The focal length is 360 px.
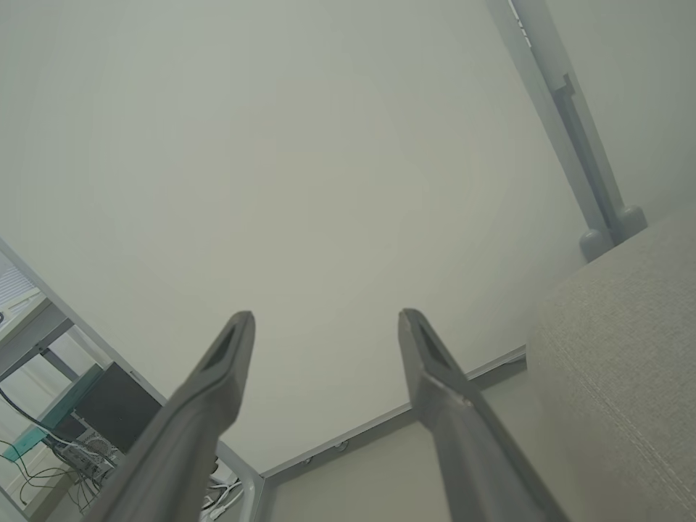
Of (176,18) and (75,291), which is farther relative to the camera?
(75,291)

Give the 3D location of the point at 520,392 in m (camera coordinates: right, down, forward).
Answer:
(0.373, 0.285, 0.769)

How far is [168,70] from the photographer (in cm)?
58.7

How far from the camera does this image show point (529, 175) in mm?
660

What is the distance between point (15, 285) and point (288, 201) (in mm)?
981

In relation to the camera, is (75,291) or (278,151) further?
(75,291)

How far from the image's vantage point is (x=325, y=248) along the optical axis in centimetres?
69.4

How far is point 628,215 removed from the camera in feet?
2.230

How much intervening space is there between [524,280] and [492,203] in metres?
0.173

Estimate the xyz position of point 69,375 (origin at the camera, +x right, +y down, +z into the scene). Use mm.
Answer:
(-1339, 546, 1560)

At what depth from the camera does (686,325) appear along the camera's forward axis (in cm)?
28.8

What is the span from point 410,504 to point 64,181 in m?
0.925

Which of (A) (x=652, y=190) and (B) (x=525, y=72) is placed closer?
(B) (x=525, y=72)

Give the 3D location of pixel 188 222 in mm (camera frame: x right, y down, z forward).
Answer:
(-307, -73, 672)

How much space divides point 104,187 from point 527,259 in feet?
2.687

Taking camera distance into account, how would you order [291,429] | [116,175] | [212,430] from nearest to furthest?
[212,430]
[116,175]
[291,429]

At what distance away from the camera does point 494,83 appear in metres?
0.613

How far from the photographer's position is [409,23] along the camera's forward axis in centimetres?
58.0

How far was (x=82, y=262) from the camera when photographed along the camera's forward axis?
69.4 centimetres

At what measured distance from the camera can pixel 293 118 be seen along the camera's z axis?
61.9 centimetres

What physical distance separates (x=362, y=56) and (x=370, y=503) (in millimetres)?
868

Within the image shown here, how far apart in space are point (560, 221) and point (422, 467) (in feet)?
1.869

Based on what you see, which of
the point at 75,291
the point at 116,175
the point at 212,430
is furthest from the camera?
the point at 75,291
